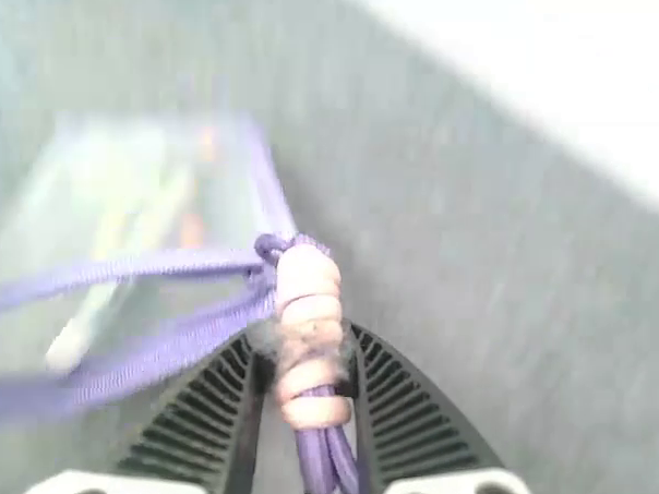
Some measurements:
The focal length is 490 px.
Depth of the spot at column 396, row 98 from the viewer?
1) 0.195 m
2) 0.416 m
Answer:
2)
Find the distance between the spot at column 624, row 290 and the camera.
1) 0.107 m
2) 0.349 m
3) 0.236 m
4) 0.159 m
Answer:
2)
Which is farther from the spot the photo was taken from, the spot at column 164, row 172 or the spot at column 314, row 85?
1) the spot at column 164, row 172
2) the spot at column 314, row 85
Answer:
2)
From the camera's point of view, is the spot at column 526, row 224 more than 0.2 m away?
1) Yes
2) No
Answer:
1)
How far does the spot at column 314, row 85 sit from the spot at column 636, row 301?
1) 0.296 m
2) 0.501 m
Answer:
1)
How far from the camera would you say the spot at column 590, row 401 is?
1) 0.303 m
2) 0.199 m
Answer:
1)
